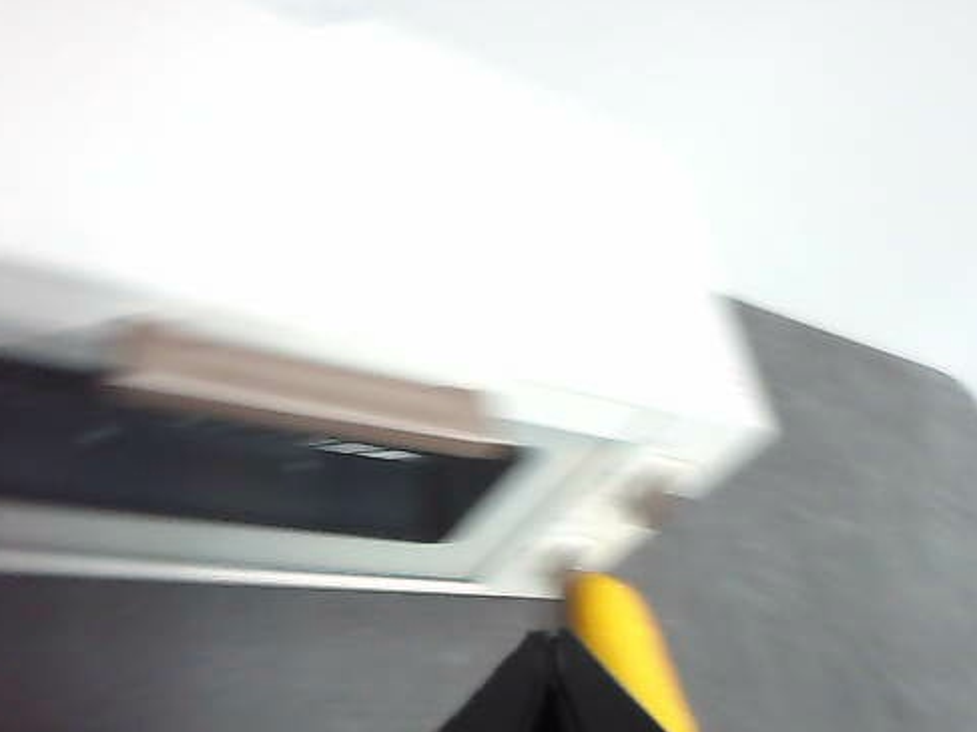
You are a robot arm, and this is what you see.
Query: Need to align with the oven at column 392, row 215: what's my horizontal and vertical correction?
Result: Needs 6.1cm left and 4.2cm up to point at the oven at column 392, row 215.
Query: Give the along-axis distance from the fingertip plane to the oven at column 392, row 215.
Result: 25.8cm ahead.
